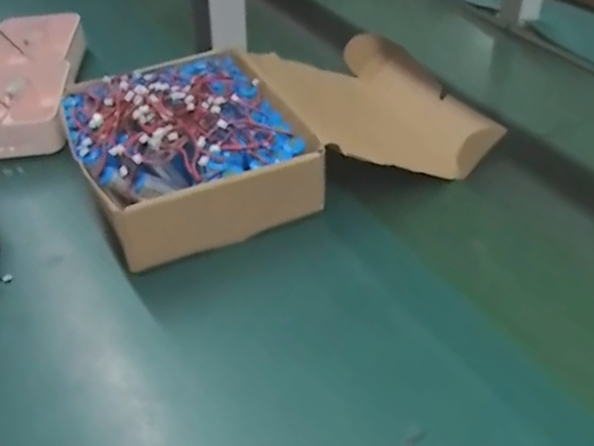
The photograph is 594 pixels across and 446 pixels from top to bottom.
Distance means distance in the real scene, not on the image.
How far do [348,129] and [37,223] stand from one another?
11.69 inches

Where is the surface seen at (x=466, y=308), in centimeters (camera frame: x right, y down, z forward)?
(12.1, 6.1, 50.4)

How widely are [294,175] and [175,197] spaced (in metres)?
0.10

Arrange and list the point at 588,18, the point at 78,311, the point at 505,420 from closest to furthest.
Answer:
the point at 505,420
the point at 78,311
the point at 588,18

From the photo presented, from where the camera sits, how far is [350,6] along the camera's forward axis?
1090 millimetres

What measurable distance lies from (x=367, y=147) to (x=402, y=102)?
0.388ft

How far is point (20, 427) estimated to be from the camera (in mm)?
469

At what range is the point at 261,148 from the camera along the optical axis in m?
0.58

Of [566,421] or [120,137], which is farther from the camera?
[120,137]

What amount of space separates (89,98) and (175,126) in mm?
112

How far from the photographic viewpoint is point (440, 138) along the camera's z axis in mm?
673

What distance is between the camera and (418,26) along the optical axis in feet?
3.62

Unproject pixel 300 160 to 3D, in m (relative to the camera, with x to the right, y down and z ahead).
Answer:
(0.002, -0.051, 0.571)

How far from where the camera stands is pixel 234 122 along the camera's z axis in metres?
0.59

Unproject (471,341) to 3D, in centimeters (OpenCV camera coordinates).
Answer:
(11.9, 8.1, 47.9)

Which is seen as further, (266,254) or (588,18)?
(588,18)

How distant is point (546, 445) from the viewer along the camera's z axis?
1.505 ft

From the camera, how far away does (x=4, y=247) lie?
0.61 m

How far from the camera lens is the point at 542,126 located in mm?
984

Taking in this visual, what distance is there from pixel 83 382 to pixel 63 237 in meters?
0.17

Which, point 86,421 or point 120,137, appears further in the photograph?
point 120,137

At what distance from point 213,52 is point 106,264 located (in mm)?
247

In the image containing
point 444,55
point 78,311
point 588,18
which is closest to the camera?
point 78,311
